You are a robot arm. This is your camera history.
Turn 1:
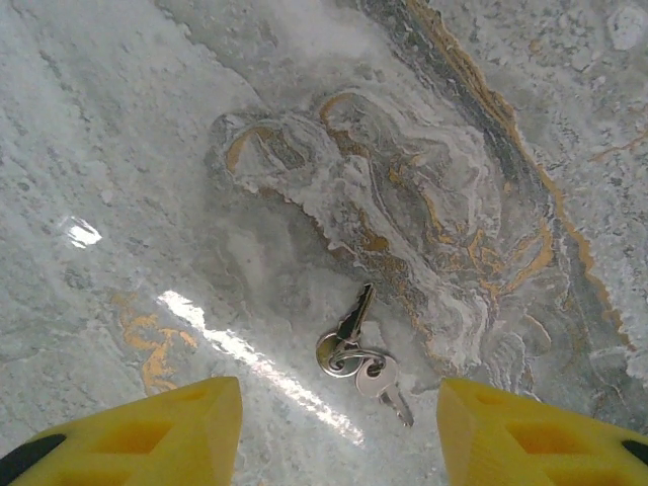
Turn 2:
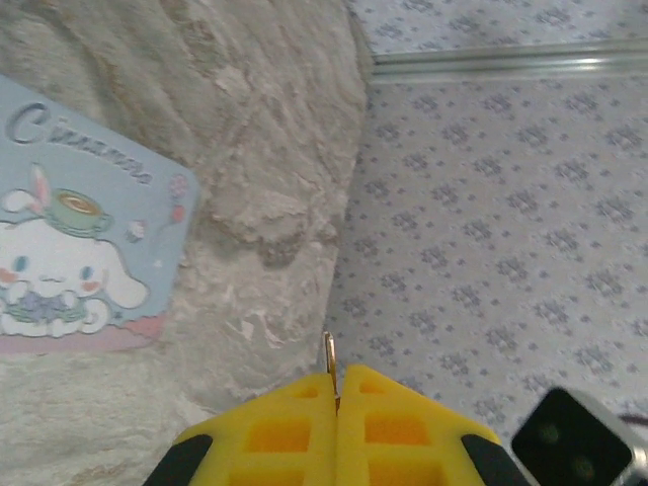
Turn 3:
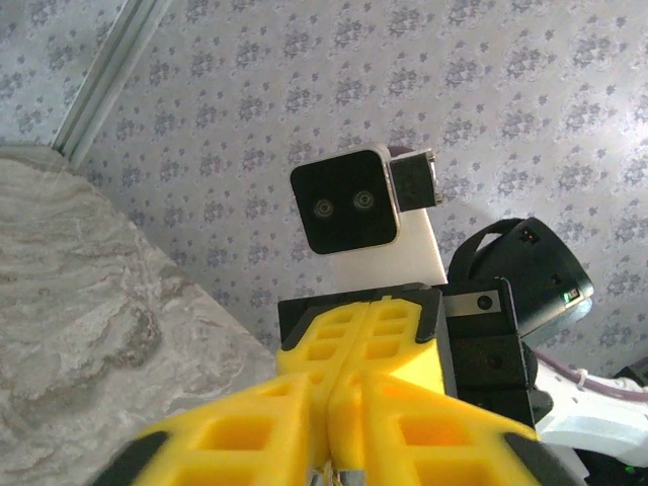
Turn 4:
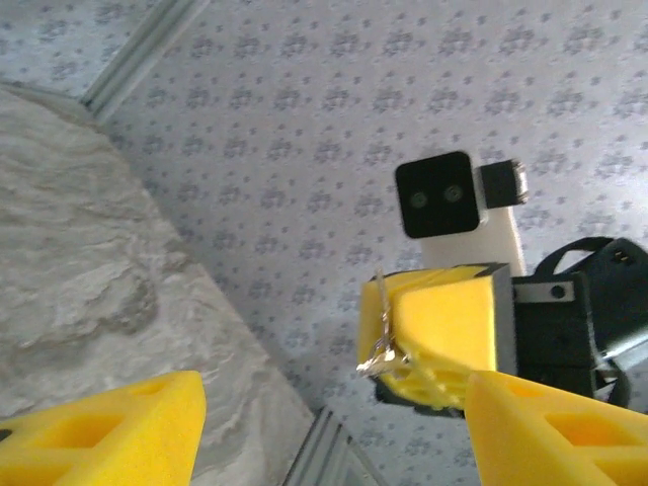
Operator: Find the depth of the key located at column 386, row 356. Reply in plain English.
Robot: That's 12.5 centimetres.
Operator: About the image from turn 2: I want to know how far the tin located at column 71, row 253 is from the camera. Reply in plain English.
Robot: 21.7 centimetres, roughly.
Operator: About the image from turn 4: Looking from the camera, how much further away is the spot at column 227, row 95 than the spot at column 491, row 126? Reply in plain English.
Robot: My estimate is 10.0 centimetres.
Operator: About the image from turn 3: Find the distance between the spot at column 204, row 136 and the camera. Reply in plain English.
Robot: I'd say 72.3 centimetres.
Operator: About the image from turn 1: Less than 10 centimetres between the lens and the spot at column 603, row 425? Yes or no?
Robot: yes
